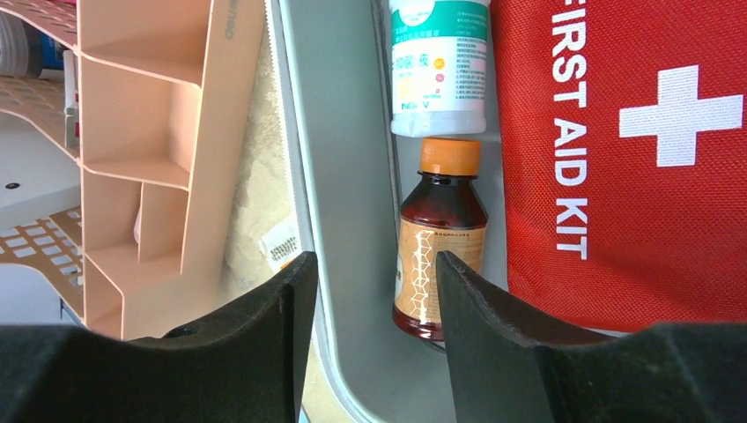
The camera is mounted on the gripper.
length of the orange cap (inches):
1
point-to-point distance the brown bottle at [444, 216]–the red first-aid pouch at [624, 70] (inches):
4
distance camera to the brown bottle (inches):
7
